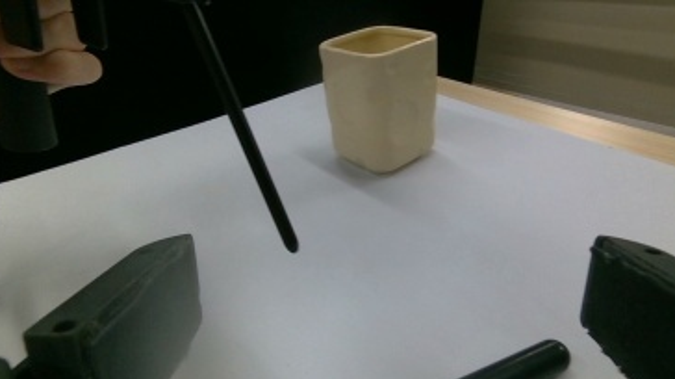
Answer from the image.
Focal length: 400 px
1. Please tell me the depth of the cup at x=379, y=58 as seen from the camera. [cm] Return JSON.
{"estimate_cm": 30.5}
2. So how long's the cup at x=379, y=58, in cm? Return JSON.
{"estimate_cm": 13.8}
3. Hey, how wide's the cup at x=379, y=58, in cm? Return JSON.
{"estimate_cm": 9.5}
